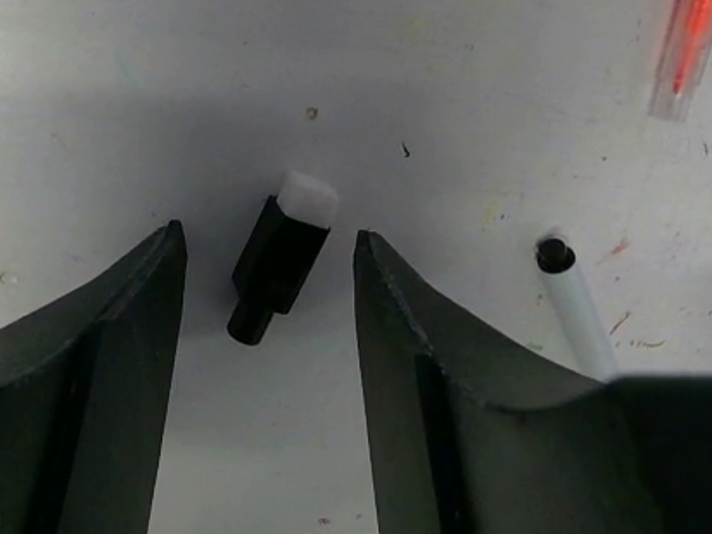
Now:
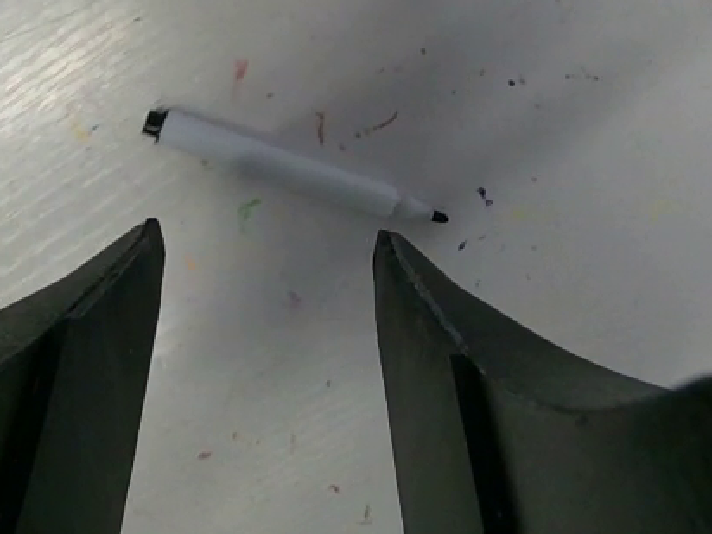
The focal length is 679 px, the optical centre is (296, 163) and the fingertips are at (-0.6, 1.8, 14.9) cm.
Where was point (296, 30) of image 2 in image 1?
[670, 244]
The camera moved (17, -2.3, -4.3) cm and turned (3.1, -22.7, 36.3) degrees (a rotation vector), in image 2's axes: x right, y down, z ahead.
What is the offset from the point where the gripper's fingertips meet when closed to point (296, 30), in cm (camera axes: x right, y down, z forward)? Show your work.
Match in image 1: (670, 244)
Lens distortion: small
Corrected for the turn = (670, 244) rotated by (-3.1, 22.7, -36.3) degrees = (1102, -119)
Disparity in x = 1102 - 296 = 806 px
Pixels from centre = 1102 - 296 = 806 px
Depth = (focal length * move right - pixels from centre * move ahead) / disparity = (679 * 17 - 806 * (-4.3)) / 806 = (11543 - (-3465.8)) / 806 = 15008.8 / 806 = 18.6 cm
Right of the camera = (x - centre x) * depth / focal length = (296 - 296) * 18.6 / 679 = 0.0 cm
Down from the camera = (y - centre y) * depth / focal length = (30 - 163) * 18.6 / 679 = -3.6 cm
From the fingertips = (right, down, depth) - fingertips = (0.0, -3.6, 18.6) - (-0.6, 1.8, 14.9) = (0.6, -5.4, 3.7) cm
Between the fingers? no
